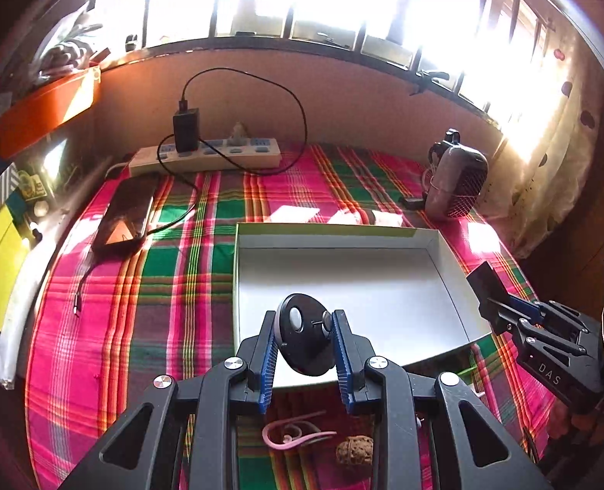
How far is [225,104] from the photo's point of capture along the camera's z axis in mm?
382

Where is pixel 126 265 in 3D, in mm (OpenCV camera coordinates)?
(-184, 19, 200)

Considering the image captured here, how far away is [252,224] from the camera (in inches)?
8.63

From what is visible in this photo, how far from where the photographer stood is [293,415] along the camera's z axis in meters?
0.140

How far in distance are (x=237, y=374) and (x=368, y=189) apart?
14.28 inches

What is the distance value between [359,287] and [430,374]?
11.5cm

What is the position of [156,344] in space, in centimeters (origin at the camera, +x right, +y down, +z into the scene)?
(-12.0, 8.0, 15.6)

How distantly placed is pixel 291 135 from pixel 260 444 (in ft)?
1.637

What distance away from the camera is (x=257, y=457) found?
4.45 inches

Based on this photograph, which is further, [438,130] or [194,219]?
[438,130]

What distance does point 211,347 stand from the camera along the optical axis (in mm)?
166

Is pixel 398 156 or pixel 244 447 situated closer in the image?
pixel 244 447

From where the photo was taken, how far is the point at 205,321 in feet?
0.594

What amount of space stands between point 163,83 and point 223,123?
15.9cm

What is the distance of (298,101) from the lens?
402 mm

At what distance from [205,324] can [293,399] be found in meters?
0.094

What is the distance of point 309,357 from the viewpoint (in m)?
0.102

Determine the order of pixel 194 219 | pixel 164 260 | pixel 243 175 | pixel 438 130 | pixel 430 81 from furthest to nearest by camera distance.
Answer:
pixel 438 130 → pixel 430 81 → pixel 243 175 → pixel 194 219 → pixel 164 260

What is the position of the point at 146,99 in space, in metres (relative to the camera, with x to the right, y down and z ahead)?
(-0.298, -0.287, 0.321)

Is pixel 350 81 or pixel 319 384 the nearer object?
pixel 319 384

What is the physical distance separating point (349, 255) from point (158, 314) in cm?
20.3

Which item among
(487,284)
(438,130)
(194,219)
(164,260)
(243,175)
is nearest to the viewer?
(487,284)

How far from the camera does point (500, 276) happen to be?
11.34 inches
